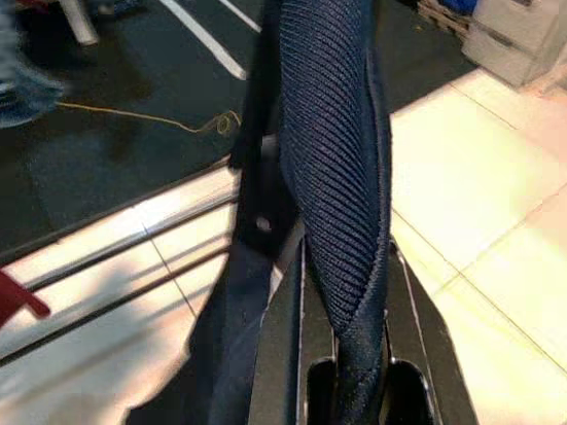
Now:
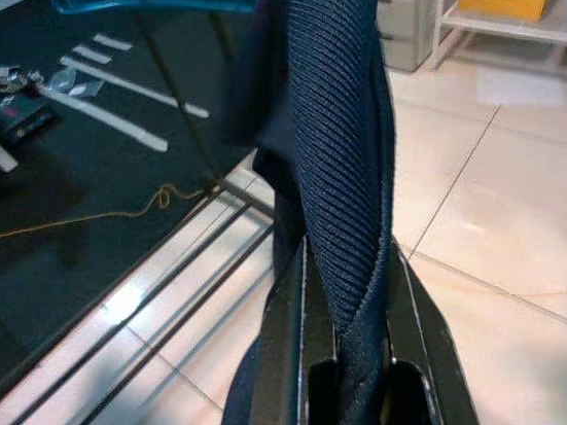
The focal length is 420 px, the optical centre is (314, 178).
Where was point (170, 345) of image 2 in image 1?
[188, 275]
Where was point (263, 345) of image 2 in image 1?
on the gripper
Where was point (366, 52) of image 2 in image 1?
on the gripper
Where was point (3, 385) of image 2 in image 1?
[22, 249]
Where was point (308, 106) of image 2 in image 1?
on the gripper
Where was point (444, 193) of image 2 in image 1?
[511, 226]
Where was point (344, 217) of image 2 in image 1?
moved
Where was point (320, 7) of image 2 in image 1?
moved
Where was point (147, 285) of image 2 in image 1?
[183, 206]
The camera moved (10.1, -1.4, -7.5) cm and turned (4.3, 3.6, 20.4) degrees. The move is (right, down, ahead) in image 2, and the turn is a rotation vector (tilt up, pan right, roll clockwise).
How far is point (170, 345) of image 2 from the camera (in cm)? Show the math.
Match in image 1: (188, 275)
Lens distortion: small
Without the rotation = (188, 275) rotated by (-4.3, -3.6, -20.4) degrees = (205, 355)
Parallax in x = 205 - 170 = 35 px
Pixels from centre = 205 - 314 = -109 px
Depth = (focal length * move right - pixels from centre * move ahead) / parallax = (420 * 10.1 - (-109) * (-7.5)) / 35 = (4242 - 817.5) / 35 = 3424.5 / 35 = 97.8 cm
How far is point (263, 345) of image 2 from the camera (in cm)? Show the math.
Match in image 1: it moves with the camera, so can't triangulate
Depth by eye: about 6.8 cm
